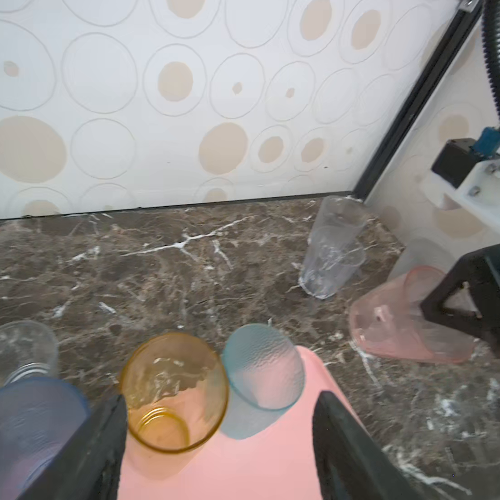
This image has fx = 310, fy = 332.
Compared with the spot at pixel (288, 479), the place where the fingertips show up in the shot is higher.
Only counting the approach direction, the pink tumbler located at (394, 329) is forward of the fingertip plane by 15.7 cm.
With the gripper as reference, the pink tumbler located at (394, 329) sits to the right.
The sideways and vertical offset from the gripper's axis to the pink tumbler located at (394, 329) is 16.8 cm to the right and 11.2 cm down.
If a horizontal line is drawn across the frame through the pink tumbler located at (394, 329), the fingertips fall below it.
